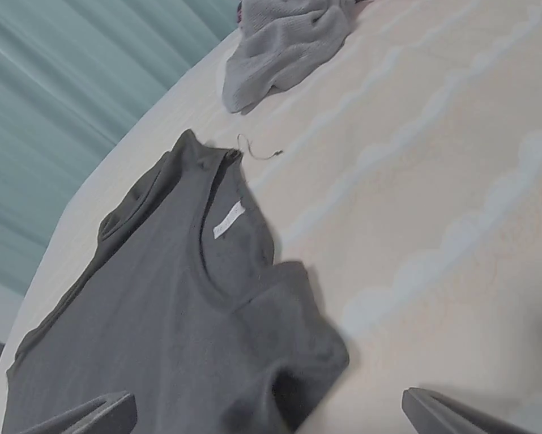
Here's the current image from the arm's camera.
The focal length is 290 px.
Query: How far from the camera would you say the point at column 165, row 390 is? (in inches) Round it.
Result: About 6 inches from the camera.
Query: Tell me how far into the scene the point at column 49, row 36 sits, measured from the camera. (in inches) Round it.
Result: I'd estimate 44 inches.
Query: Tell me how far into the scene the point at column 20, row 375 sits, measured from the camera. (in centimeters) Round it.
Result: Maybe 37 centimeters.
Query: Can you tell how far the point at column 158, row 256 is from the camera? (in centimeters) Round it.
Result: It's about 28 centimeters away.
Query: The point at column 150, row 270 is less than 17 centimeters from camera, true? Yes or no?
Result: no
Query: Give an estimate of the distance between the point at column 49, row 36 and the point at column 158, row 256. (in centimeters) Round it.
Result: Approximately 159 centimeters.
